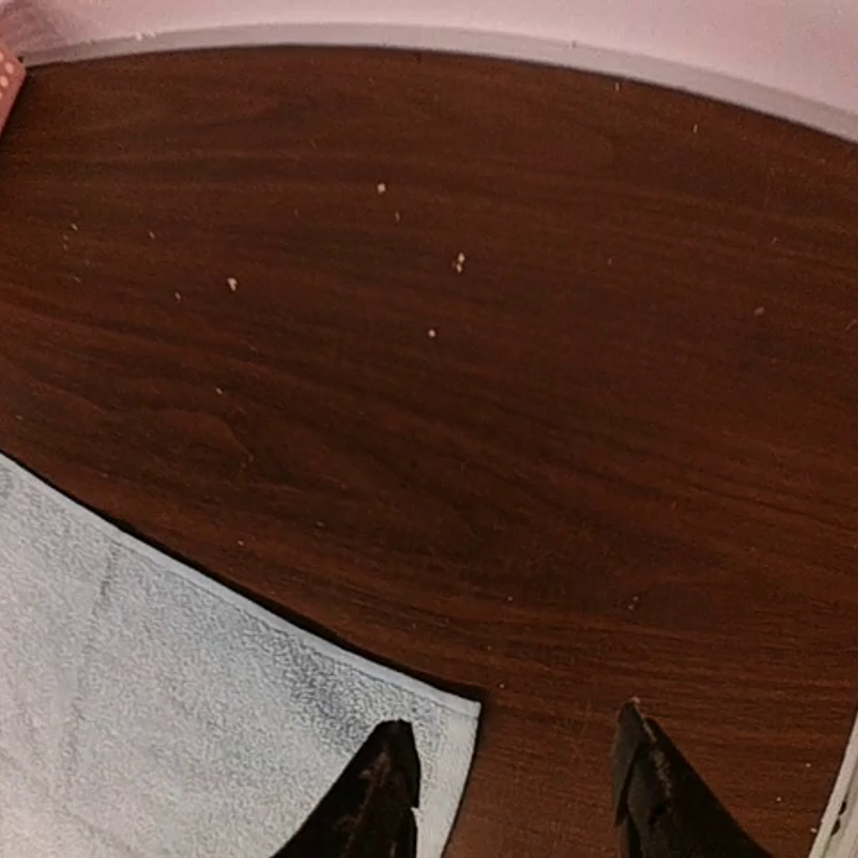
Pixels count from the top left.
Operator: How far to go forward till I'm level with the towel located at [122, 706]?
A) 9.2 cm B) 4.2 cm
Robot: A) 9.2 cm
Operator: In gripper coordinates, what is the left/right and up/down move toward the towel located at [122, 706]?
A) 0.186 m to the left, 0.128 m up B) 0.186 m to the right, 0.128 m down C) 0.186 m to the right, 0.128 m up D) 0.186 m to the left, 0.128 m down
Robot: D) 0.186 m to the left, 0.128 m down
